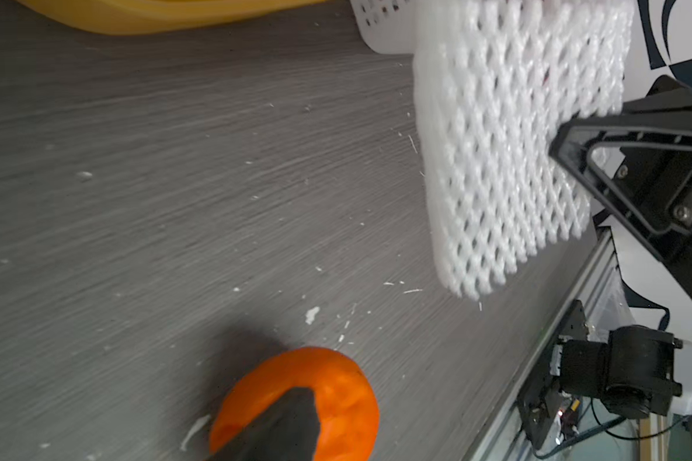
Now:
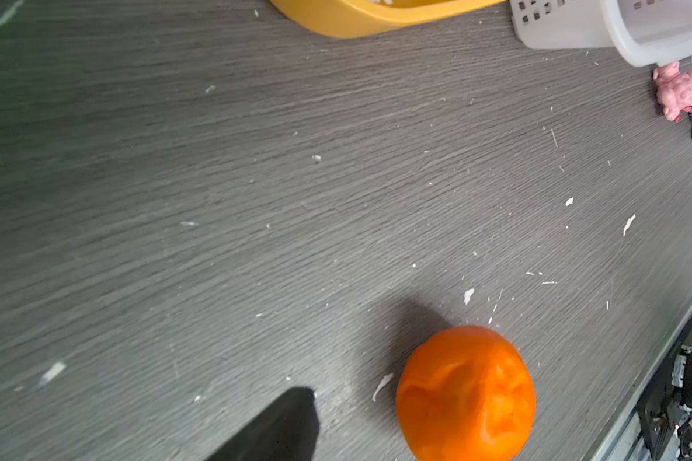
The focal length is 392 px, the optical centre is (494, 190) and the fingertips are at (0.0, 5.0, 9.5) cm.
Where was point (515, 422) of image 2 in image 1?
[349, 442]
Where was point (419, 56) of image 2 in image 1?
[235, 58]
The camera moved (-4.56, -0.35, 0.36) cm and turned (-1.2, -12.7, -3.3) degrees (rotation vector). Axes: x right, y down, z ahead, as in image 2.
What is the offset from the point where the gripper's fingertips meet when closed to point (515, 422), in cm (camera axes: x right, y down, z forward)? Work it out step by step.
In image 1: (349, 442)
Lens distortion: small
With the camera's turn undone = (349, 442) rotated by (1.2, 12.7, 3.3) degrees = (430, 411)
Parallax in x = 430 - 515 = -85 px
Pixels from centre = 430 - 494 = -64 px
Depth = (focal length * move right - pixels from centre * move ahead) / parallax = (392 * (-4.56) - (-64) * 0.36) / (-85) = (-1787.52 - (-23.04)) / (-85) = -1764.48 / (-85) = 20.8 cm
Right of the camera ≈ 1.1 cm
Down from the camera ≈ 11.6 cm
From the fingertips = (right, down, depth) - fingertips = (1.1, 11.6, 20.8) - (0.0, 5.0, 9.5) = (1.1, 6.6, 11.3) cm
Would the fingertips close on that exact spot? no
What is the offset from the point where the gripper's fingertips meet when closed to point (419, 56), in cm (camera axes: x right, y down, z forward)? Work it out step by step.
In image 1: (235, 58)
Lens distortion: small
With the camera's turn undone = (235, 58) rotated by (1.2, 12.7, 3.3) degrees = (351, 52)
Parallax in x = 351 - 419 = -68 px
Pixels from centre = 351 - 494 = -143 px
Depth = (focal length * move right - pixels from centre * move ahead) / parallax = (392 * (-4.56) - (-143) * 0.36) / (-68) = (-1787.52 - (-51.48)) / (-68) = -1736.04 / (-68) = 25.5 cm
Right of the camera ≈ -4.9 cm
Down from the camera ≈ -8.2 cm
From the fingertips = (right, down, depth) - fingertips = (-4.9, -8.2, 25.5) - (0.0, 5.0, 9.5) = (-4.9, -13.2, 16.0) cm
Would the fingertips close on that exact spot? no
